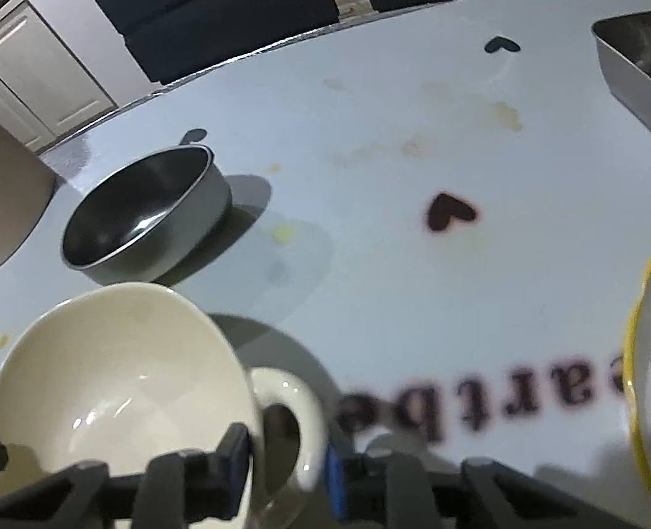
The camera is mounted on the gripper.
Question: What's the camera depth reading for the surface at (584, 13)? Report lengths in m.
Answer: It's roughly 0.309 m from the lens.

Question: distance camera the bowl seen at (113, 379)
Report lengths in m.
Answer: Roughly 0.202 m from the viewpoint.

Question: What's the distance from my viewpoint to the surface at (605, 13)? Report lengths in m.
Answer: I'd estimate 0.303 m.

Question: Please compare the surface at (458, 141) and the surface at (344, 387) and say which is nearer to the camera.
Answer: The surface at (344, 387), it seems.

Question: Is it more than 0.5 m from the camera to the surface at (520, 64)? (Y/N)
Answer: N

